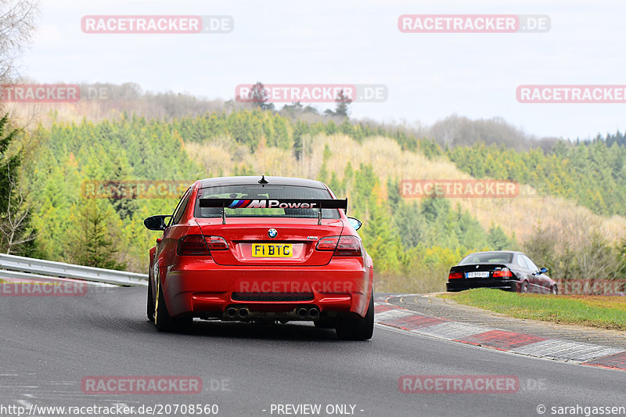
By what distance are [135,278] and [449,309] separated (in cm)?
2080

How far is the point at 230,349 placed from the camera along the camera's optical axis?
16.2m

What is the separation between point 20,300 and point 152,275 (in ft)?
20.6

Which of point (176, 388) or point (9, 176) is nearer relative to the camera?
point (176, 388)

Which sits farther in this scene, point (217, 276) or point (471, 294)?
point (471, 294)

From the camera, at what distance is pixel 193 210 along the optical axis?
58.5 ft

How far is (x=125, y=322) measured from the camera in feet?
68.2

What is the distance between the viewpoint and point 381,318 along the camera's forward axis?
2373 centimetres

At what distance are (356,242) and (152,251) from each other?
479 cm

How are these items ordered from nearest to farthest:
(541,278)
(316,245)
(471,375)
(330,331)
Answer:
(471,375)
(316,245)
(330,331)
(541,278)

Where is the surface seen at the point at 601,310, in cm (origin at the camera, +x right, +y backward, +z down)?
(464, -2684, 164)

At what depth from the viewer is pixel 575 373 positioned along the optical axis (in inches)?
590

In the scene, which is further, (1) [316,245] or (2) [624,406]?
(1) [316,245]

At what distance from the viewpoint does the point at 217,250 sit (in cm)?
1677

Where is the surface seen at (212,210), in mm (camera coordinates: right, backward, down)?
(-1068, -17703, 25)

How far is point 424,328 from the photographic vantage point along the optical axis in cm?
2153

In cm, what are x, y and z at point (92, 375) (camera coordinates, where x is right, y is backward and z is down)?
(-171, -1293, 130)

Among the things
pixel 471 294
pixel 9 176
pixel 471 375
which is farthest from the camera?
pixel 9 176

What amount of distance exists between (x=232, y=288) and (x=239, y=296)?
128 millimetres

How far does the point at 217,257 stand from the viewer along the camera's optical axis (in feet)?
54.9

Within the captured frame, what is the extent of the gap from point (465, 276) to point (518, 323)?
16879mm

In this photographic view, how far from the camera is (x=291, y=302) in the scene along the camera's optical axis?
54.8 feet

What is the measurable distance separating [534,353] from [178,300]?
12.4 ft
